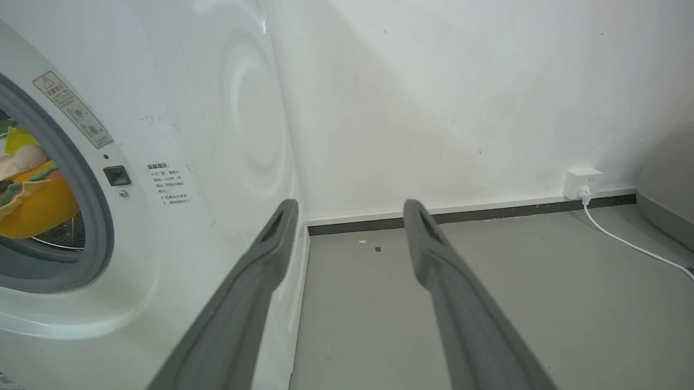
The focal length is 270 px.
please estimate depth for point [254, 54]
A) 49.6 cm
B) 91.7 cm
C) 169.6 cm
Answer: A
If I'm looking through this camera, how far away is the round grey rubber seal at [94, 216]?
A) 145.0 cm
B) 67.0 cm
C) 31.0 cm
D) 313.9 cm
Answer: C
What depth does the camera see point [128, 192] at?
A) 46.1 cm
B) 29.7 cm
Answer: B
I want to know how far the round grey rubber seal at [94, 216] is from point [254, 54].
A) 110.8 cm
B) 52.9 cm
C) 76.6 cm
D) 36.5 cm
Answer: D
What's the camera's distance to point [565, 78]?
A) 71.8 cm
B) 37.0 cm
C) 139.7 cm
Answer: A
